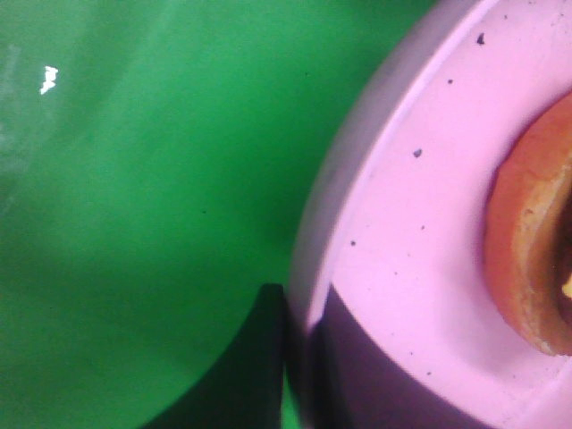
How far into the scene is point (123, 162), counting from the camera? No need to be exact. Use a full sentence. The distance between the camera and point (123, 162) comes out to 191 mm.
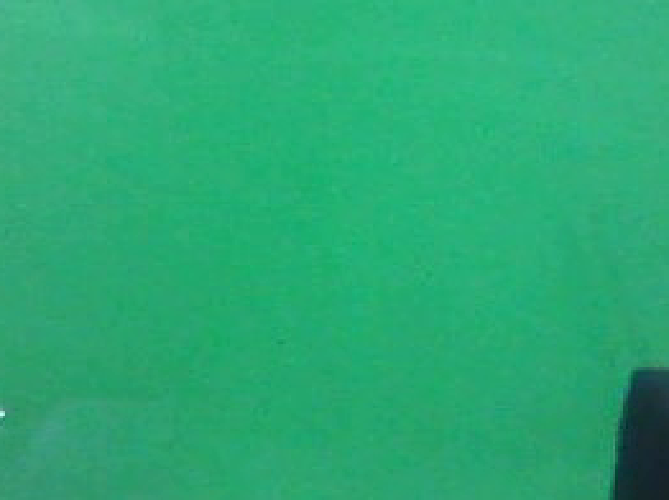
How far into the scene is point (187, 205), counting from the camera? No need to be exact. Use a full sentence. The distance between the camera and point (187, 205) comes out to 449 mm.
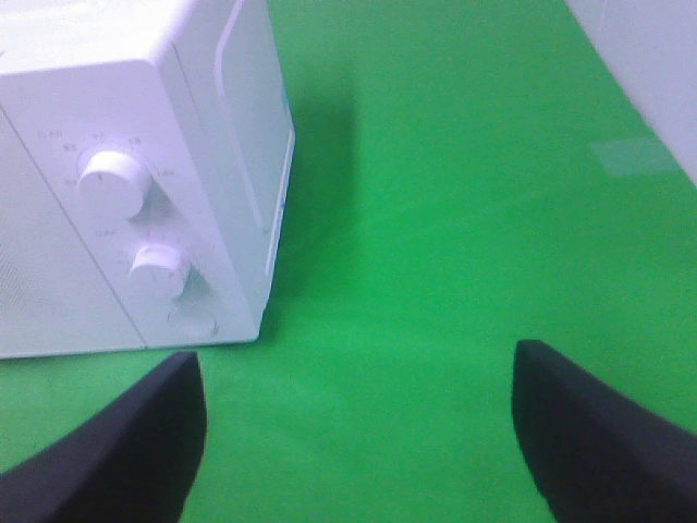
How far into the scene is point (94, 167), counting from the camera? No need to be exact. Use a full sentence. The distance between the camera and point (94, 167) comes out to 309 mm.
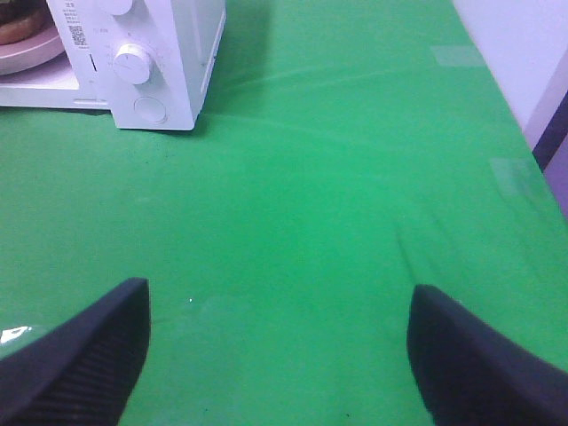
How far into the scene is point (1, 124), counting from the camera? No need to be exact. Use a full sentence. The distance between the camera and point (1, 124) comes out to 553 mm.
